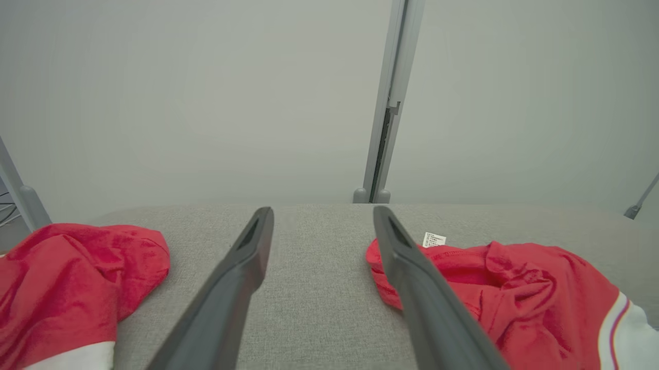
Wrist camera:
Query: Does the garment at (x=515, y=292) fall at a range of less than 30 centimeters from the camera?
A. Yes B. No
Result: A
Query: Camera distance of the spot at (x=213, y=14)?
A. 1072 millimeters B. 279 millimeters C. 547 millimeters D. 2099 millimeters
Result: C
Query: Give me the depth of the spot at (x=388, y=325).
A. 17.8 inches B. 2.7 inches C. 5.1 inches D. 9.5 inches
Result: D
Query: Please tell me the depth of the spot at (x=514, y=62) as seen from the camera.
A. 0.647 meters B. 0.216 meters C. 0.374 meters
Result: A
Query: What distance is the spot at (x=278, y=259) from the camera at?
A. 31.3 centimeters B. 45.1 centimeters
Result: A
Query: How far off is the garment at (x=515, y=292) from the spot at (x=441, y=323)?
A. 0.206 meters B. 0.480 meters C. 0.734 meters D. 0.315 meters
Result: A
